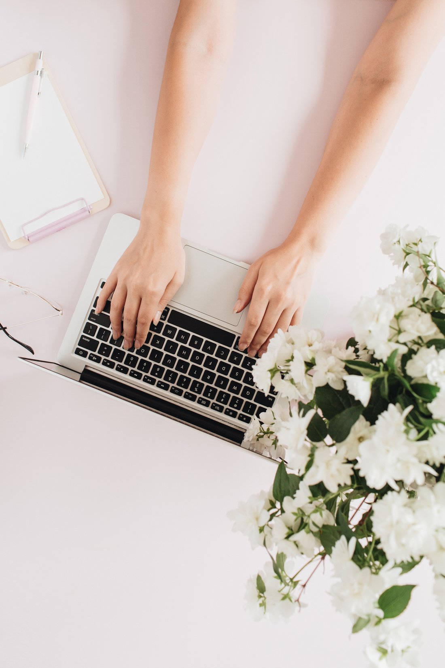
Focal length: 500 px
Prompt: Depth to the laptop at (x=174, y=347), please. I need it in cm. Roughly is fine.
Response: 66

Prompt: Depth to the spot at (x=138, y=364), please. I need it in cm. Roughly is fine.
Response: 66

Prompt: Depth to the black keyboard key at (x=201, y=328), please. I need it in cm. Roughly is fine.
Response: 66

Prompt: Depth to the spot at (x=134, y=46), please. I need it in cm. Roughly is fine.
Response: 67

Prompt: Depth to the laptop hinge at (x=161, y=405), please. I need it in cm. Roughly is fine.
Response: 65

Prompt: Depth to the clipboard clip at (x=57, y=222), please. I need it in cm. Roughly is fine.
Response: 68

